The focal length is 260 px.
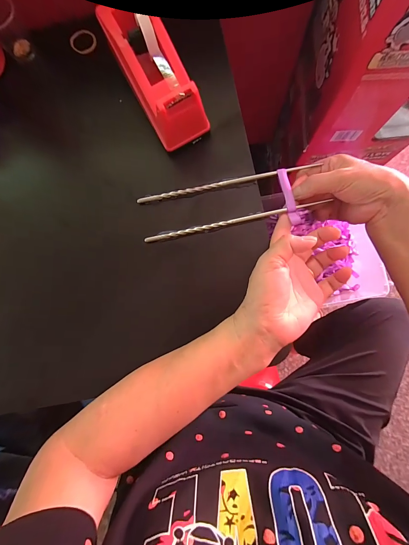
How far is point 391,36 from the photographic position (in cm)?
27.8

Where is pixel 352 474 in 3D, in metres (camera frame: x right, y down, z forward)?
(0.142, 0.194, 0.251)

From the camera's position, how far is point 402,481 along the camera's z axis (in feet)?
3.184

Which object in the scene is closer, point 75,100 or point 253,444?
point 253,444

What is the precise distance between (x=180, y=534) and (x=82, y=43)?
0.556 metres

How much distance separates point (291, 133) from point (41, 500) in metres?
0.709

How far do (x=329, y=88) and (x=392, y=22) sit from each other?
114 mm

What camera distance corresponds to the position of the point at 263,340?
24.2 centimetres

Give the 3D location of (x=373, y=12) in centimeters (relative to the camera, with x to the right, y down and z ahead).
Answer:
(17.7, -27.3, 27.4)

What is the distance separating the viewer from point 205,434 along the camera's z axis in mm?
335

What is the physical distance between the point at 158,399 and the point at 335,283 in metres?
0.218

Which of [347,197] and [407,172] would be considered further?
[407,172]

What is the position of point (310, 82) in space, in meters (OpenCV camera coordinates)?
(0.185, -0.332, 0.456)

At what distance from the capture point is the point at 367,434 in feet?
1.470

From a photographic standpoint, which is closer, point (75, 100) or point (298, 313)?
point (298, 313)

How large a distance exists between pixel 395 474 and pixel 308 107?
1.285m

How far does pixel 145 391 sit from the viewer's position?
0.807 feet

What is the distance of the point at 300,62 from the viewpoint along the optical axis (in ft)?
1.605

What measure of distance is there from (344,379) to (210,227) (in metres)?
0.400

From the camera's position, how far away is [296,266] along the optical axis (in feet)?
0.925

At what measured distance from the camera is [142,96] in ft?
0.955

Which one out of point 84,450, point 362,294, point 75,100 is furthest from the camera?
point 362,294

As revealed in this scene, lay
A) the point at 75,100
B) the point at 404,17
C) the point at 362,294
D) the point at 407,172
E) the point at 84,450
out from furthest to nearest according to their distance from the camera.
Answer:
the point at 407,172 → the point at 362,294 → the point at 75,100 → the point at 404,17 → the point at 84,450
